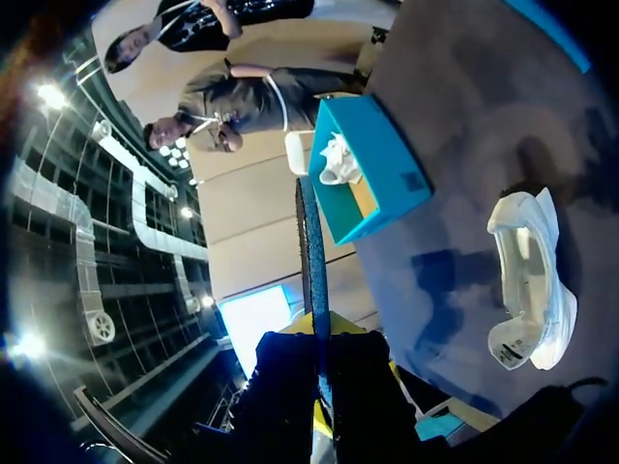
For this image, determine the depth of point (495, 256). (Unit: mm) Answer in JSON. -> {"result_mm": 261}
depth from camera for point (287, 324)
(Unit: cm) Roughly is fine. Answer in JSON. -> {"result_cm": 170}
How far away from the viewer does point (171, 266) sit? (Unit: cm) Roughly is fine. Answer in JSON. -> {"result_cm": 464}
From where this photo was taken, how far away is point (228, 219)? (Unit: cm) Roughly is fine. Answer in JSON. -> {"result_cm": 211}
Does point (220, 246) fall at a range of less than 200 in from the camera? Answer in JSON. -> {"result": true}
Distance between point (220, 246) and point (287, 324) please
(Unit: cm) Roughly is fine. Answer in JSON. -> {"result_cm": 110}
